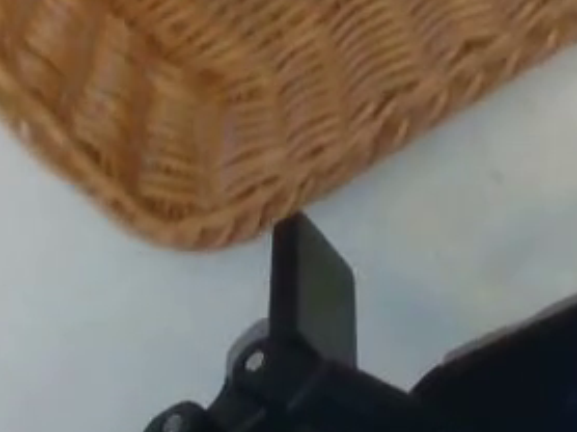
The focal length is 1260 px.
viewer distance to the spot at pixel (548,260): 45.4 centimetres
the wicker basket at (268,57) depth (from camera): 41.7 centimetres
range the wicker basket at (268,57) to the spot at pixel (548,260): 12.7 centimetres
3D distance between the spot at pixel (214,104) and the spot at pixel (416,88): 8.5 centimetres
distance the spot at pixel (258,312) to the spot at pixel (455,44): 15.6 centimetres
